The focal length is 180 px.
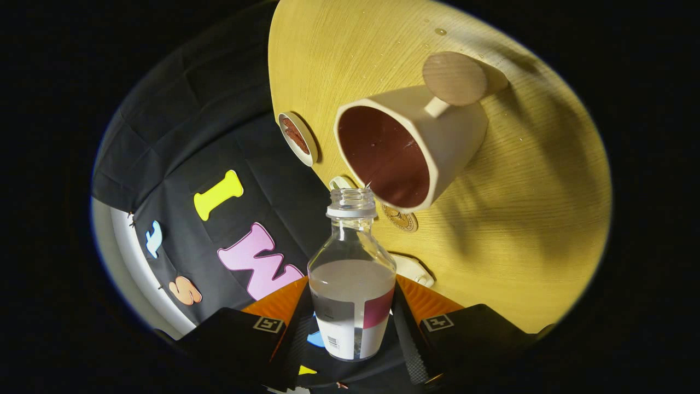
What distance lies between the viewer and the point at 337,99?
10.22 inches

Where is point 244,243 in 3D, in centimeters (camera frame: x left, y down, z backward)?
(46.7, 18.9, -63.5)

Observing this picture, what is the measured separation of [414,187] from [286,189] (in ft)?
2.250

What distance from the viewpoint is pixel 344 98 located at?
9.67 inches

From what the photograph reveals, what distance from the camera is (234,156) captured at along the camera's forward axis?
71.7 centimetres

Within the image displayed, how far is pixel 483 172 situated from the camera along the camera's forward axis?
15.6cm

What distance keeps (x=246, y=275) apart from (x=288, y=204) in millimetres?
403

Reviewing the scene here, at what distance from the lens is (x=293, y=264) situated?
0.655 metres

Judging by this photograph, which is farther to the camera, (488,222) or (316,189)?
(316,189)

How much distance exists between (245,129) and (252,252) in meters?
0.730

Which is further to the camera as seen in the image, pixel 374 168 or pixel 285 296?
pixel 374 168

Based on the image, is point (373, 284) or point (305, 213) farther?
point (305, 213)

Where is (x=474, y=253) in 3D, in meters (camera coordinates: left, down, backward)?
(-0.198, 0.093, -0.238)

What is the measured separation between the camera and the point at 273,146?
766mm

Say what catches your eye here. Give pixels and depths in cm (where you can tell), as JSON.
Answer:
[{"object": "wooden table", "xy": [519, 219]}, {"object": "round wooden knob handle", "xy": [454, 78]}, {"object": "cup", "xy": [410, 147], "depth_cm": 15.5}, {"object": "bottle", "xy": [351, 284], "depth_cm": 9.6}]

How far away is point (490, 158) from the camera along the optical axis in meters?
0.139

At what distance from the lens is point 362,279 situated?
0.098m

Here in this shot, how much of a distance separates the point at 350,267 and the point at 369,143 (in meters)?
0.111
